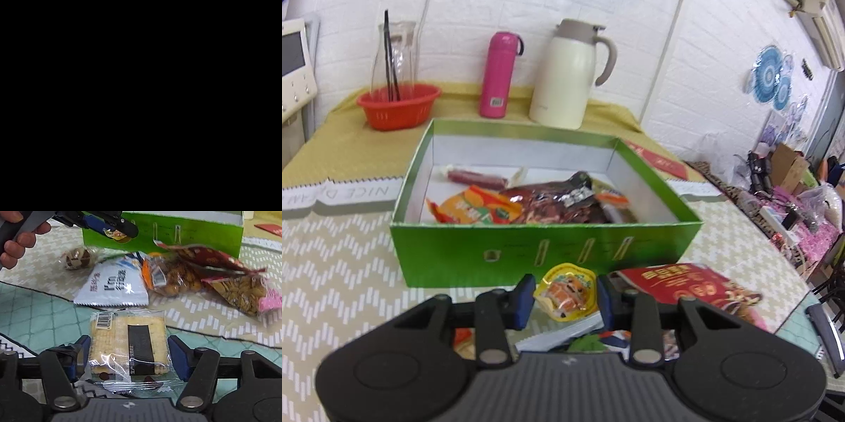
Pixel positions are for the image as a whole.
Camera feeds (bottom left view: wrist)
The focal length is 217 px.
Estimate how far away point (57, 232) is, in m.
0.502
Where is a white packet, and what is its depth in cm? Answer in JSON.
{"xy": [113, 286], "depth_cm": 23.6}
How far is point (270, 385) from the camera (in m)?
0.056
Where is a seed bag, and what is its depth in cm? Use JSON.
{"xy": [243, 292], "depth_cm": 20.7}
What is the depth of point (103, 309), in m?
0.230
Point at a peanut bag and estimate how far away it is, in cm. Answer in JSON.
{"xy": [173, 277], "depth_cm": 23.3}
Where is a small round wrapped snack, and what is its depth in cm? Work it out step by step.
Position in the image: (77, 259)
Edge pixels: (76, 247), (79, 269)
Size in the image = sqrt((79 - 76)**2 + (269 - 247)**2) = 22 px
Physical size ~ 3.3 cm
Depth = focal length * physical size / size in the image = 217 * 3.3 / 22 = 32.5 cm
